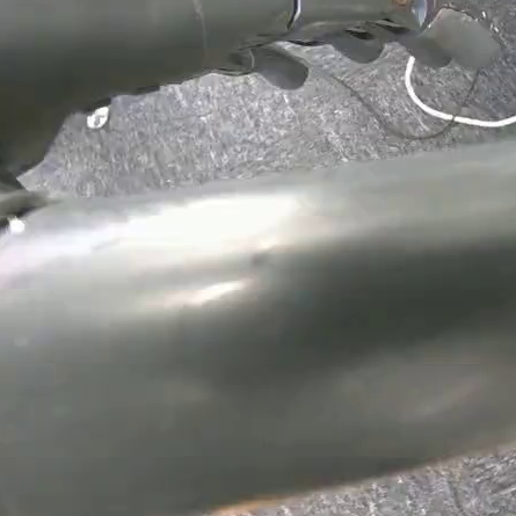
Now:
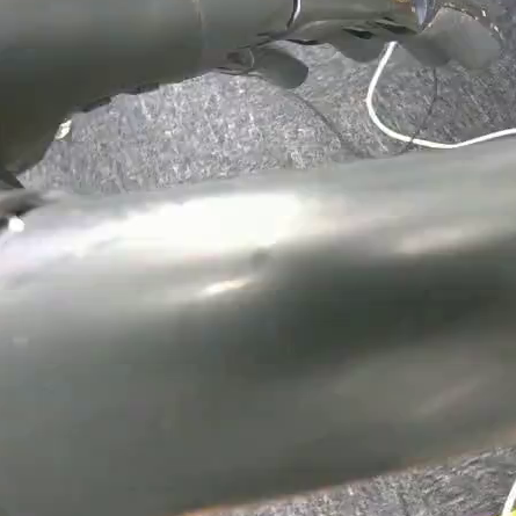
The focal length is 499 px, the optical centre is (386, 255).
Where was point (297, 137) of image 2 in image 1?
[334, 119]
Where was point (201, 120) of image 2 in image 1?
[236, 104]
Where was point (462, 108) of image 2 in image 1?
[505, 82]
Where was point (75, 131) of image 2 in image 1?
[113, 119]
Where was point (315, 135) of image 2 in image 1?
[353, 116]
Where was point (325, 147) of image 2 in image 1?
[362, 128]
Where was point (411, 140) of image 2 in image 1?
[452, 119]
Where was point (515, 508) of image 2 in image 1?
out of view
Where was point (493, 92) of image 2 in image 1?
out of view
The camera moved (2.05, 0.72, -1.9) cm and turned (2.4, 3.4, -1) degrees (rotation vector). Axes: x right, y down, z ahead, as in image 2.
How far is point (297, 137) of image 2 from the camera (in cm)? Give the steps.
Match in image 1: (334, 119)
Lens distortion: small
Corrected for the turn = (334, 119) rotated by (-2.4, -3.4, 1) degrees = (307, 139)
Disparity in x = 307 − 297 = 10 px
Pixels from centre = 307 − 386 = -79 px
Depth = (focal length × move right − pixels from centre × move ahead) / disparity = (499 × 2.05 − (-79) × (-1.9)) / 10 = (1022.95 − 150.1) / 10 = 872.85 / 10 = 87.3 cm
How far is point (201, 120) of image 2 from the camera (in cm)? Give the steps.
Match in image 1: (236, 104)
Lens distortion: small
Corrected for the turn = (236, 104) rotated by (-2.4, -3.4, 1) degrees = (208, 121)
Disparity in x = 208 − 201 = 7 px, too small to triangulate
Depth by eye ≈ 95.2 cm
